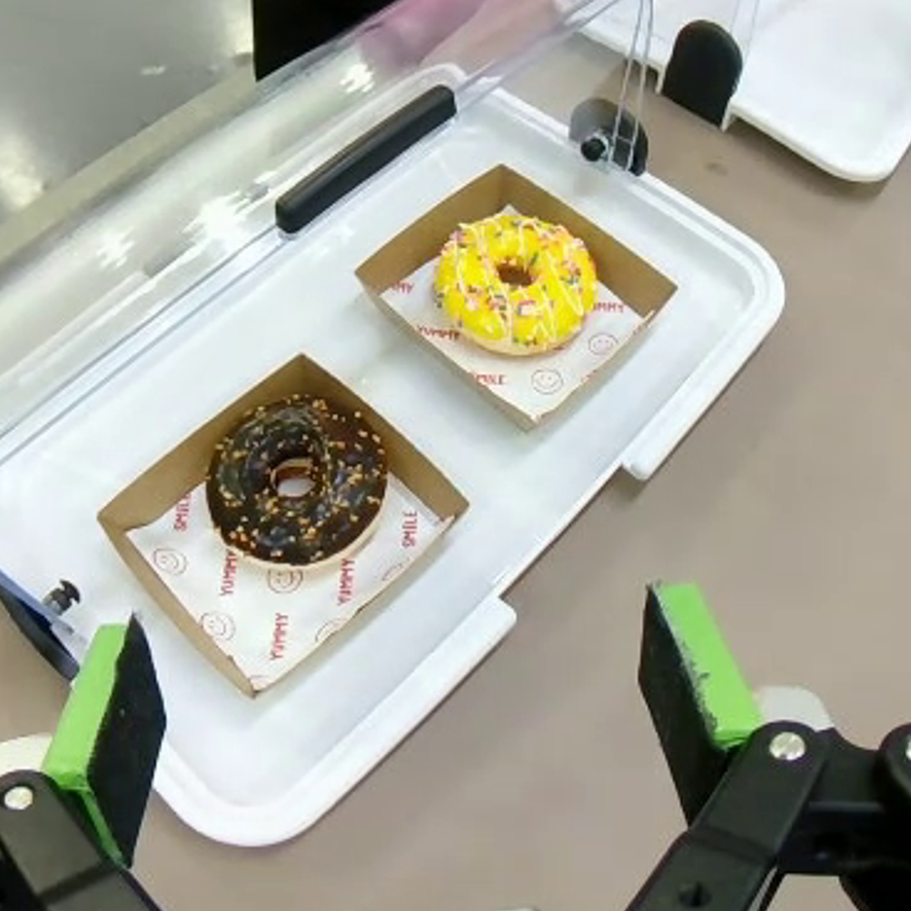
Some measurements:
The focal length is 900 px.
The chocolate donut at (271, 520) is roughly nine centimetres across.
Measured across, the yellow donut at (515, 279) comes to nine centimetres.
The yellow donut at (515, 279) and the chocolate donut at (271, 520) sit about twenty centimetres from each other.
